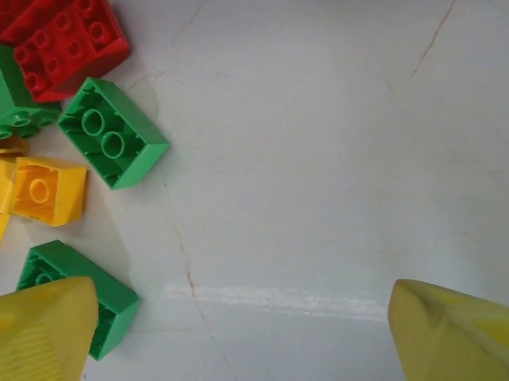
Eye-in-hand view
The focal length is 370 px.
### Knock the small green brick at pixel (4, 109) into the green lego at pixel (121, 142): which way does the green lego at pixel (121, 142) go on camera, right or left?
Right.

### To retreat from the small green brick at pixel (4, 109), should a gripper at the image's centre head left or right in the picture?
Right.

### If the gripper sweeps from the far right of the camera view to the far left, does it pass the green lego at pixel (121, 142) after or before passing its current position?
After.

